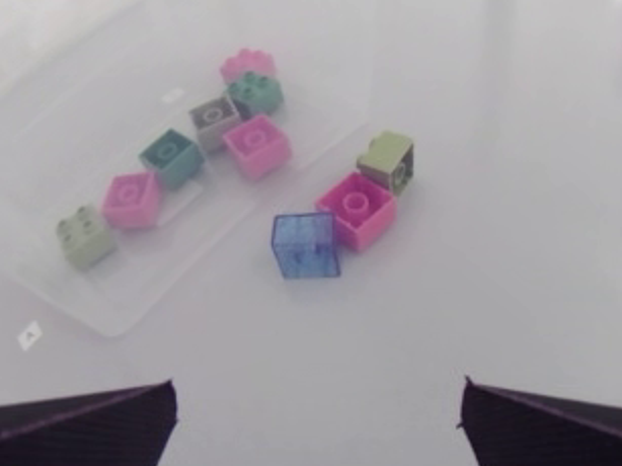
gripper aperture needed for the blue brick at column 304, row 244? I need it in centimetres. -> 3.3 cm
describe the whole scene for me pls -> A pale surface holds a see-through bin on the left with several pink, green and grey toy bricks in it. Just outside the bin are a pink brick, an olive green brick and a translucent blue block, close together. Two dark gripper fingers show at the bottom corners.
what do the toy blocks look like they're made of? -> Plastic
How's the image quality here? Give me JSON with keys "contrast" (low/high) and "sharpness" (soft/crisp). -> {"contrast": "low", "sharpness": "soft"}
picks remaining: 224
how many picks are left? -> 224 picks
